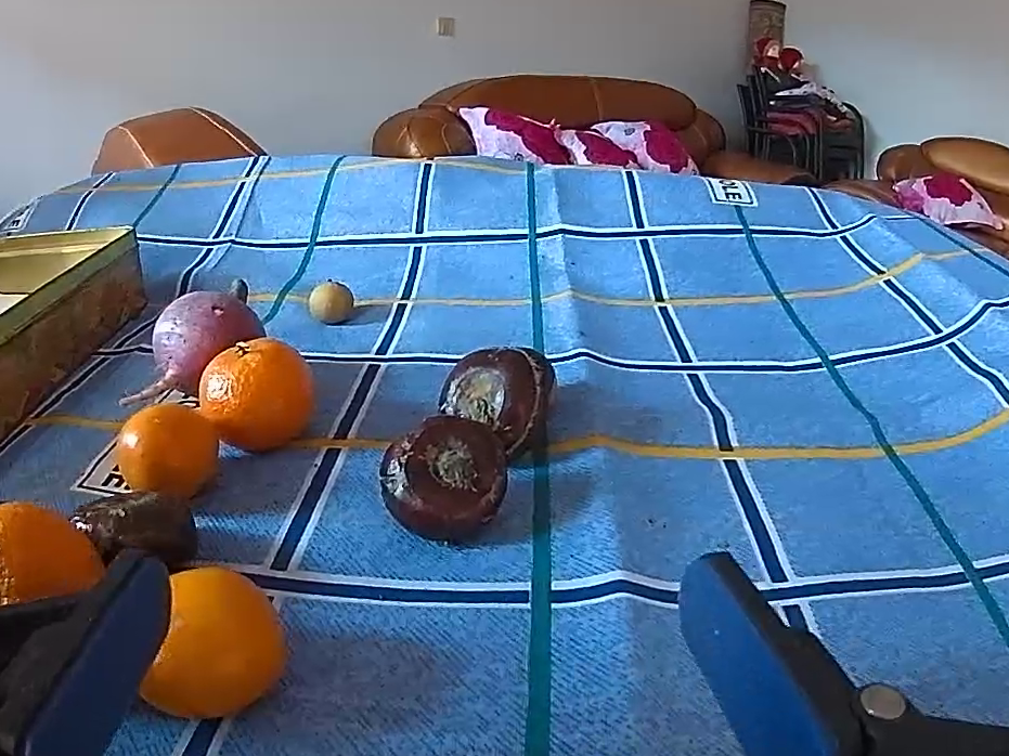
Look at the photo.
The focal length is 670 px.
Operator: With fake shallow focus locked on the nearest part of the scene, which of the dark shrivelled fruit at pixel [447, 473] or the small pale round fruit at pixel [333, 302] would look softer?
Options: the small pale round fruit | the dark shrivelled fruit
Robot: the small pale round fruit
Operator: If they were exactly equal in size, which would fill more of the frame: the dark shrivelled fruit at pixel [447, 473] or the small pale round fruit at pixel [333, 302]?
Options: the small pale round fruit | the dark shrivelled fruit
Robot: the dark shrivelled fruit
Operator: If the photo were a map with north at the top, would the dark shrivelled fruit at pixel [447, 473] be south of the small pale round fruit at pixel [333, 302]?
Options: yes | no
Robot: yes
Operator: Suppose the image were accidentally flipped left-to-right. On which side of centre would the small pale round fruit at pixel [333, 302] then be, right or left?
Options: right | left
Robot: right
